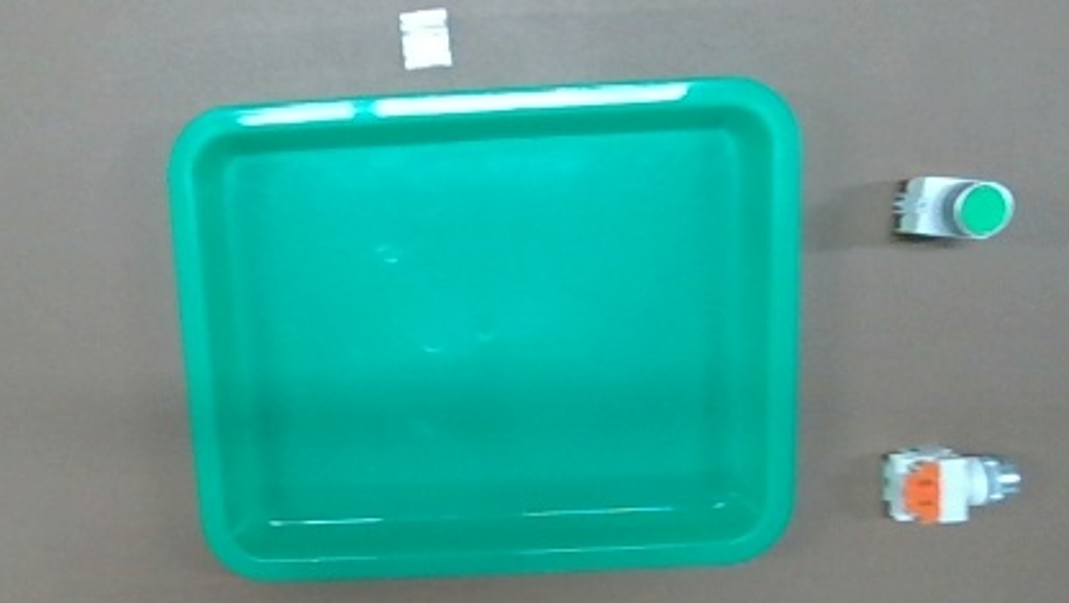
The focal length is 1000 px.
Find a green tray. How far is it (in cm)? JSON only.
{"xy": [485, 322], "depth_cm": 57.0}
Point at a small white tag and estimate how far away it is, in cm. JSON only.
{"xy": [424, 34], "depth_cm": 53.4}
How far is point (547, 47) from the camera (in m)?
0.533
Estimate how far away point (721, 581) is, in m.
0.599
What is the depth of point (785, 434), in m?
0.551
